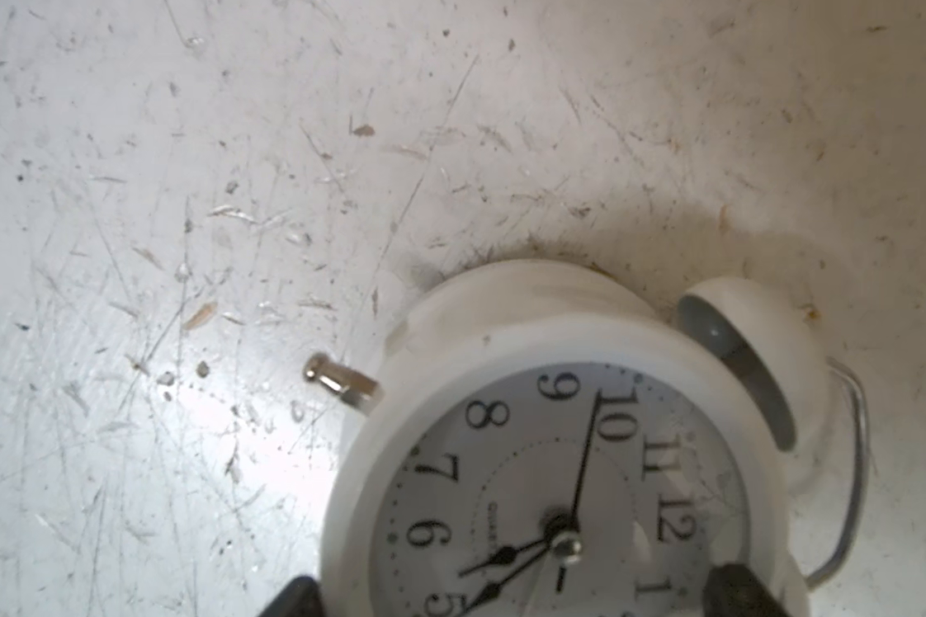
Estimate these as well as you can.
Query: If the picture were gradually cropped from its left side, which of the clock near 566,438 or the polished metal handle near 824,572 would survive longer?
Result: the polished metal handle
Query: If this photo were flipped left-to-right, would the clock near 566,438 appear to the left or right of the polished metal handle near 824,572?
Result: right
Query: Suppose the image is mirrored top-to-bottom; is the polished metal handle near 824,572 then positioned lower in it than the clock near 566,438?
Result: no
